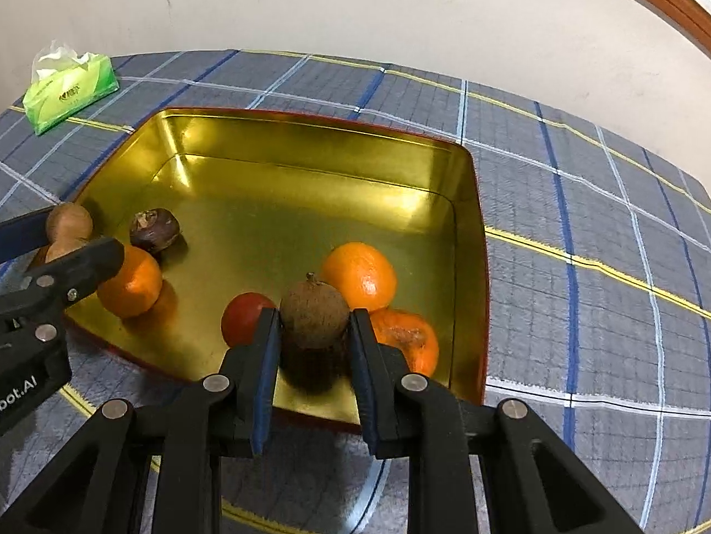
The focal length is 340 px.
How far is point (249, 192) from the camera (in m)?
0.24
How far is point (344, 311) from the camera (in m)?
0.12
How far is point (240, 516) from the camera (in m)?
0.11
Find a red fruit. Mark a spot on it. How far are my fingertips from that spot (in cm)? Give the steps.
Where the fingertips would meet: pixel (315, 325), depth ~ 12.9 cm
Red fruit: pixel (246, 318), depth ~ 15.2 cm
Forward = object depth - fingertip depth = 15.2 - 12.9 = 2.3 cm
Right of the fingertips ~ -3.2 cm
Down from the fingertips ~ 0.3 cm
Distance = sqrt(forward**2 + right**2 + down**2) = sqrt(2.3**2 + (-3.2)**2 + 0.3**2) = 4.0 cm
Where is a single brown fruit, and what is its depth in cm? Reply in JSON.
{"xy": [313, 312], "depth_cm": 11.1}
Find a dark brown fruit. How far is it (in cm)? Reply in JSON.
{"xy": [153, 230], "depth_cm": 19.6}
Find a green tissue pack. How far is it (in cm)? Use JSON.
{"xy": [70, 90], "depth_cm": 32.6}
